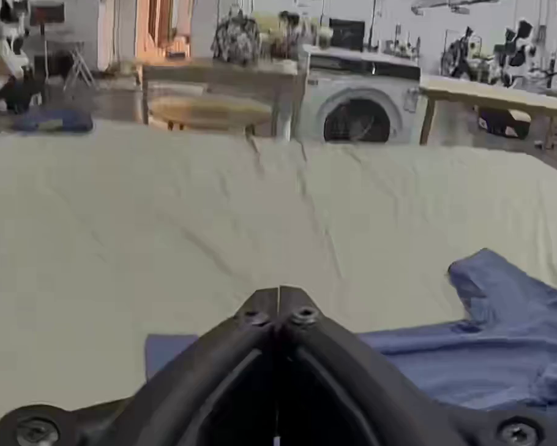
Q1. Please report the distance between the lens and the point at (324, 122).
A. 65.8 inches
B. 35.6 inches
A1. A.

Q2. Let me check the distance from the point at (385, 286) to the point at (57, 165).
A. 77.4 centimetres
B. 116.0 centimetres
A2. A.

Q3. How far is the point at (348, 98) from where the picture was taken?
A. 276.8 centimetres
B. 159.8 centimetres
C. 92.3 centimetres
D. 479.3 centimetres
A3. B.

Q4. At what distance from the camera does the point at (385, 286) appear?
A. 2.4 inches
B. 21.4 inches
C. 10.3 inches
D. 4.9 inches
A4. B.

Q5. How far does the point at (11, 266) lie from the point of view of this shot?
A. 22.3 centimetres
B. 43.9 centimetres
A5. B.

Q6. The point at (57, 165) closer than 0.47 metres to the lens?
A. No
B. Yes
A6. A.

